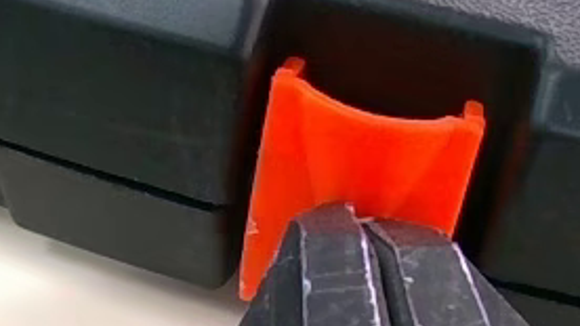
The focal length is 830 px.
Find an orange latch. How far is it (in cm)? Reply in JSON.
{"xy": [326, 152], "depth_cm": 10.1}
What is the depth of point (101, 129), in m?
0.117
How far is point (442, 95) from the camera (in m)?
0.107
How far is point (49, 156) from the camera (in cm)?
12.7
